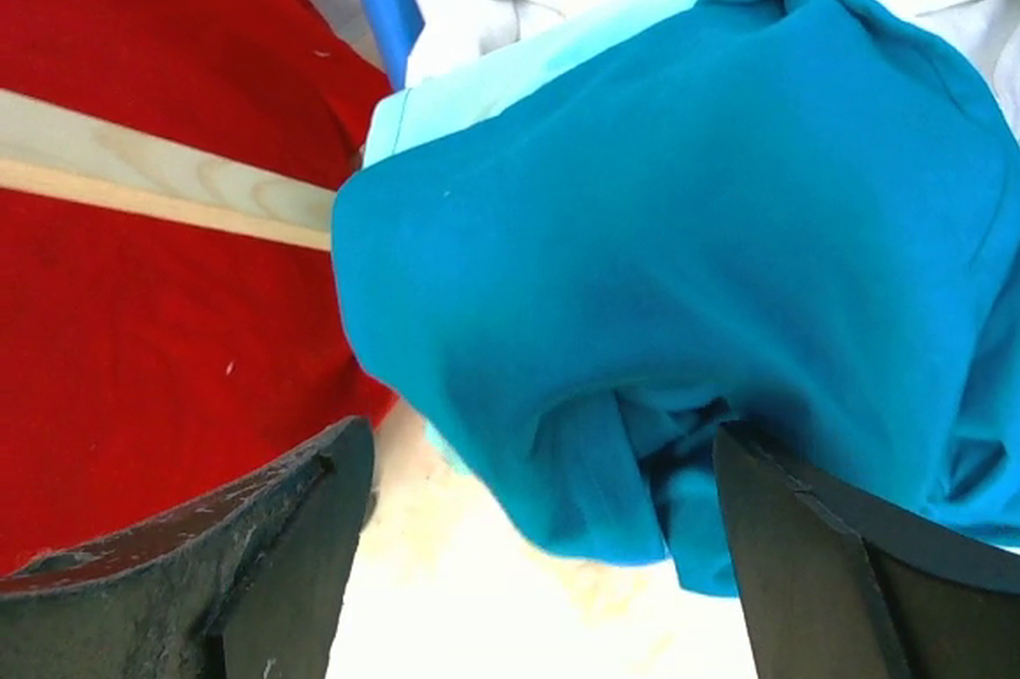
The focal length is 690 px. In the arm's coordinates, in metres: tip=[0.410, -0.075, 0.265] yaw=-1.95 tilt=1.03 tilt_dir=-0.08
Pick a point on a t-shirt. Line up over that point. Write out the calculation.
T-shirt: pixel (739, 222)
Spot straight below the gripper: (595, 422)
Error right in the picture: about 0.038 m
Error up in the picture: about 0.046 m
Picture right, in the arm's axes = (cos(yaw), sin(yaw)) = (cos(-1.95), sin(-1.95)) = (-0.370, -0.929)
Picture up, in the arm's axes = (-sin(yaw), cos(yaw)) = (0.929, -0.370)
Move = error right * picture right + error up * picture up = 0.038 * (-0.370, -0.929) + 0.046 * (0.929, -0.370) = (0.029, -0.052) m
Target = tip + move = (0.410, -0.075) + (0.029, -0.052) = (0.439, -0.127) m
Distance to move = sqrt(0.029^2 + (-0.052)^2) = 0.060 m
Lined up already (within 0.02 m)? 0.060 >= 0.02, so no
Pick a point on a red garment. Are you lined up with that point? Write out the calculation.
Red garment: pixel (141, 29)
Spot straight below the gripper: (595, 422)
Error right in the picture: about -0.237 m
Error up in the picture: about 0.173 m
Picture right, in the arm's axes = (cos(yaw), sin(yaw)) = (cos(-1.95), sin(-1.95)) = (-0.370, -0.929)
Picture up, in the arm's axes = (-sin(yaw), cos(yaw)) = (0.929, -0.370)
Move = error right * picture right + error up * picture up = -0.237 * (-0.370, -0.929) + 0.173 * (0.929, -0.370) = (0.248, 0.156) m
Target = tip + move = (0.410, -0.075) + (0.248, 0.156) = (0.658, 0.081) m
Distance to move = sqrt(0.248^2 + 0.156^2) = 0.293 m
Lined up (within 0.02 m)? 0.293 >= 0.02, so no
